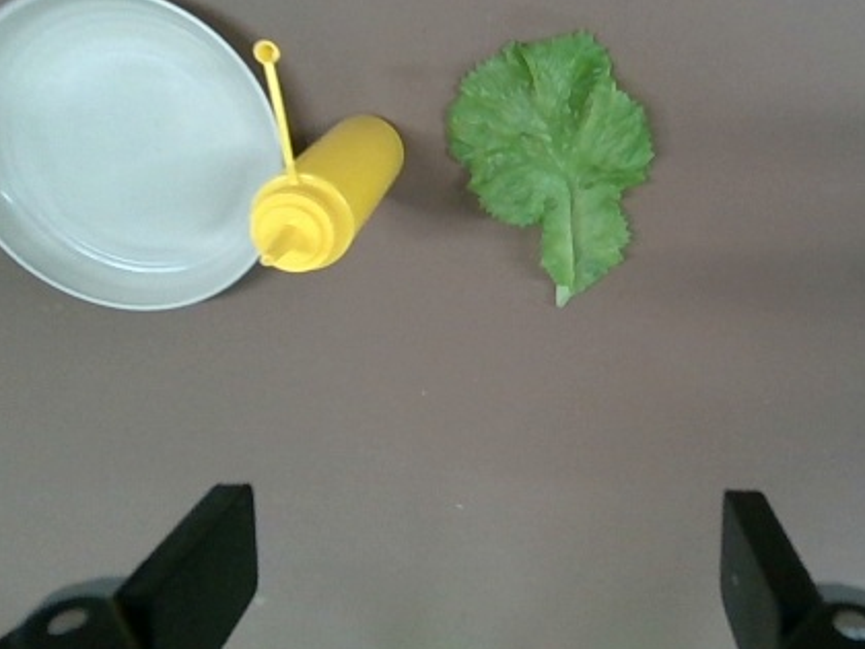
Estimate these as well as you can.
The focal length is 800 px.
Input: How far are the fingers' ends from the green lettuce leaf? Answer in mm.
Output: 324 mm
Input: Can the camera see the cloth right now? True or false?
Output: false
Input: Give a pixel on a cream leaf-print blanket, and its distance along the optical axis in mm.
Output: not in view
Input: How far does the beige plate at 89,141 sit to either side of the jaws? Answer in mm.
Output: left: 267 mm
